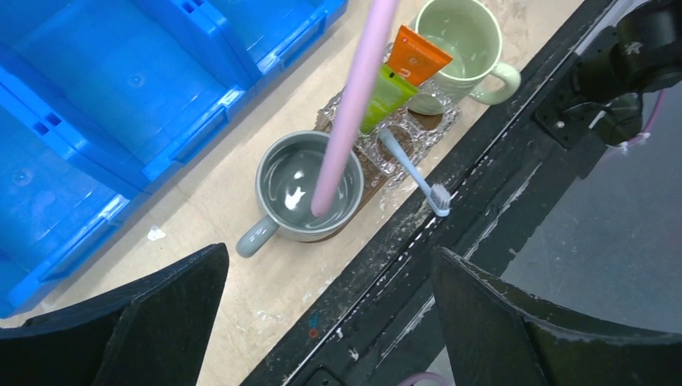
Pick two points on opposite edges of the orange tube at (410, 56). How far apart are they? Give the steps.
Actual size ≈ 4.0 cm
Edge pixels: (393, 44), (435, 73)
Size in pixels = √((435 - 393)² + (73 - 44)²) = 51 px
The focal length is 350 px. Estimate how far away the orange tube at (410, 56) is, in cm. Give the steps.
Distance = focal length · actual size / size in pixels = 350 · 4.0 / 51 = 27.5 cm
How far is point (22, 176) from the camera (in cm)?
35.8
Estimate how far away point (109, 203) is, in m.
0.318
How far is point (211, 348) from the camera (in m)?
0.371
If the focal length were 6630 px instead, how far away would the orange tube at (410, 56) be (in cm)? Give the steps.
Distance = focal length · actual size / size in pixels = 6630 · 4.0 / 51 = 520.0 cm
